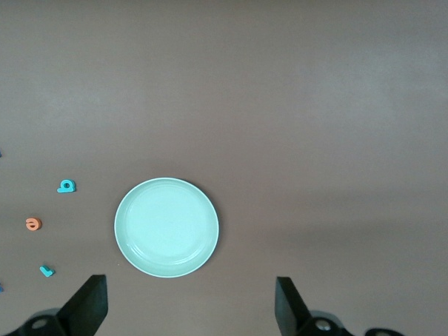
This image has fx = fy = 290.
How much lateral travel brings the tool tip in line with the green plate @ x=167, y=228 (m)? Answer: Something like 0.076 meters to the left.
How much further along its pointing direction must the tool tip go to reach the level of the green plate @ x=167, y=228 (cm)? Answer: 39.7 centimeters.
